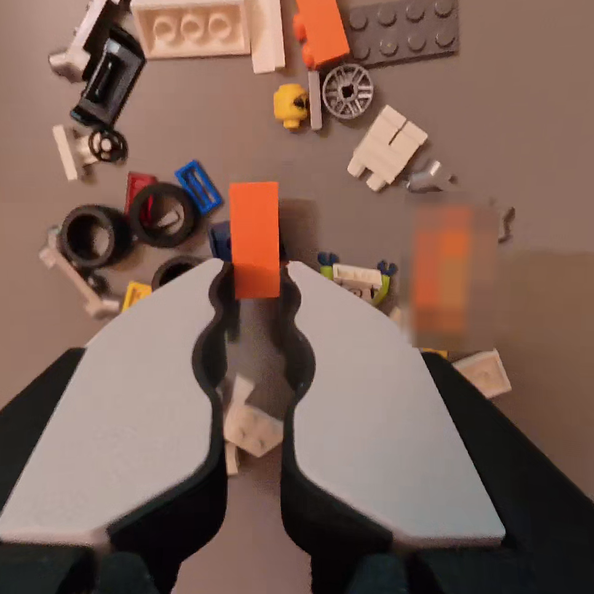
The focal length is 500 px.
Q: how far is the small orange slope brick located at [253, 240] from the spot at pixel [110, 150] in real life
(Unit: centimetres) Just the number.
A: 5.8
Q: does the spot at pixel [143, 513] sit further than 10 cm away from the lens
A: nope
Q: Range to the spot at pixel [112, 422]? (Unit: centimetres) Just the number.
A: 7.6
Q: Which sits further from the lens, the spot at pixel [87, 404] or the small orange slope brick located at [253, 240]?
A: small orange slope brick located at [253, 240]
Q: Work out how far the spot at pixel [221, 173] is from the camera's viewpoint. (Unit: centimetres) Just the number.
A: 16.0
